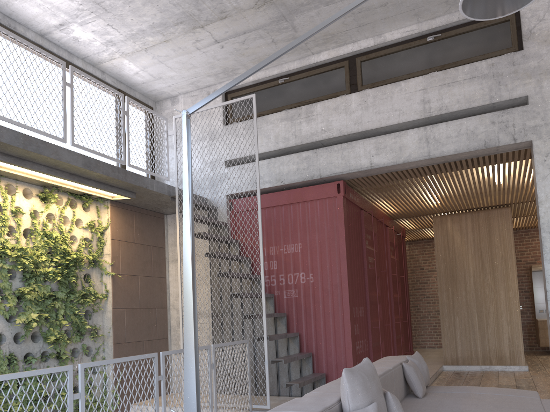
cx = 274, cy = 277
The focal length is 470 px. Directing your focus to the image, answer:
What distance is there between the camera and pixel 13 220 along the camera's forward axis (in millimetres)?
5646

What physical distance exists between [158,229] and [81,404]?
4.53m

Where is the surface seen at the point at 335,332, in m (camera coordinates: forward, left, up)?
(6.75, -0.87, -0.80)

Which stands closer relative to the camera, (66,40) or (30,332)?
(30,332)

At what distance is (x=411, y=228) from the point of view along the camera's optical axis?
11.6 m

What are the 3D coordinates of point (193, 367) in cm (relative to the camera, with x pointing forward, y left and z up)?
(306, 53, -59)

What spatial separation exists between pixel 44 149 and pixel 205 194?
305 centimetres

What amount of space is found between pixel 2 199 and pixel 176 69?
10.8 ft

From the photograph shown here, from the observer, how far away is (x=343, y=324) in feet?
22.0

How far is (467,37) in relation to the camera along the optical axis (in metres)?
6.15

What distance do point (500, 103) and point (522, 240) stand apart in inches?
310

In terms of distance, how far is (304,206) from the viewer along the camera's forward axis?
7055 mm

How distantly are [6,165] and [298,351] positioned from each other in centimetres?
436

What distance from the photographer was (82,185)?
607 cm

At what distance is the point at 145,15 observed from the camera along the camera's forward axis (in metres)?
5.91

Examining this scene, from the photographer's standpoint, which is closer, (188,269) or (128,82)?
(188,269)

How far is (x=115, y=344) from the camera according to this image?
6.72 meters

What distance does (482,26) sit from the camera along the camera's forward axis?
6.05m

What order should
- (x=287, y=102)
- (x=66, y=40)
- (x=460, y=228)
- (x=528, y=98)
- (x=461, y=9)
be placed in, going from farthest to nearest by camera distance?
(x=460, y=228) > (x=287, y=102) > (x=66, y=40) > (x=528, y=98) > (x=461, y=9)

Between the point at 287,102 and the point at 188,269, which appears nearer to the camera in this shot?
the point at 188,269

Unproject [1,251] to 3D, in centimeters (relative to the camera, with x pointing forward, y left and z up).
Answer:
(543, 315, 30)

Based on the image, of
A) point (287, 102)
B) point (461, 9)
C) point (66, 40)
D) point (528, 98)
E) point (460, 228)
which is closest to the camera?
point (461, 9)

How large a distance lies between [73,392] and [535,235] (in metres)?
11.8
